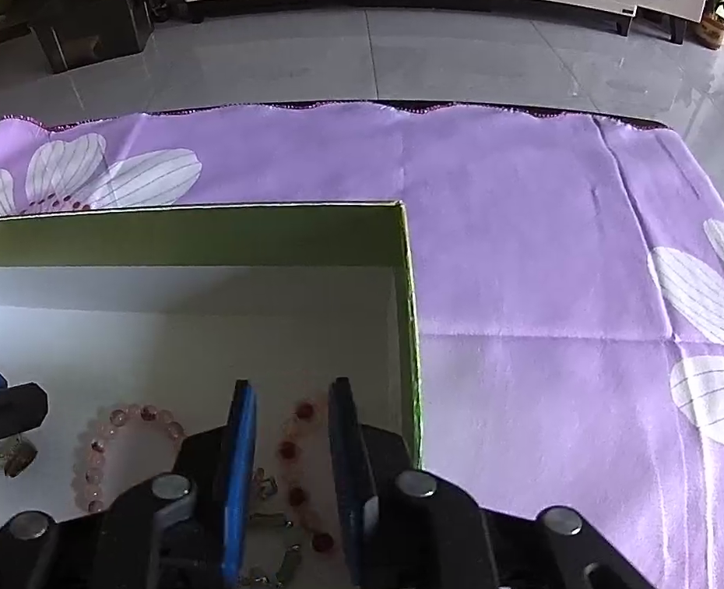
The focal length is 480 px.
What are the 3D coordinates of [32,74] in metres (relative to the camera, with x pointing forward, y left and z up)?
(1.360, 1.228, 0.839)

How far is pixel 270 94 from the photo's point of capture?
45.77 inches

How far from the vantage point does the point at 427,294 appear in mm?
240

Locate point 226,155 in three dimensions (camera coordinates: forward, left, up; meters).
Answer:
(0.307, 0.090, 0.095)

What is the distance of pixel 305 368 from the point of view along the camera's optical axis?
0.691 ft

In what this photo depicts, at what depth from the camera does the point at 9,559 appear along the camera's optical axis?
50 mm

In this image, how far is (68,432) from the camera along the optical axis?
0.612ft

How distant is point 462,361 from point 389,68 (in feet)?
3.959

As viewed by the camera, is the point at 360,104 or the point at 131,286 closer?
the point at 131,286

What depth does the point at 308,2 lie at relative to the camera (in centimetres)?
146.1

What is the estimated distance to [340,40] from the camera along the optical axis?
1.332 metres

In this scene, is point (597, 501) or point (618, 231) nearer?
point (597, 501)

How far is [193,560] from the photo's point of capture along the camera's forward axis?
65 millimetres

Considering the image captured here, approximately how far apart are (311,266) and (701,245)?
261 mm

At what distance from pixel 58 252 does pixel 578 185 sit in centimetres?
30.7

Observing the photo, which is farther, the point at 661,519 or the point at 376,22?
the point at 376,22

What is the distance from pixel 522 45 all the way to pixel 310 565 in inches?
62.95

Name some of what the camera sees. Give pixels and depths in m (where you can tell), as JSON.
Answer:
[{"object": "chain", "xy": [265, 576]}, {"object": "red-and-pink bracelet", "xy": [292, 452]}, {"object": "purple flowered cloth", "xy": [576, 263], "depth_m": 0.253}]
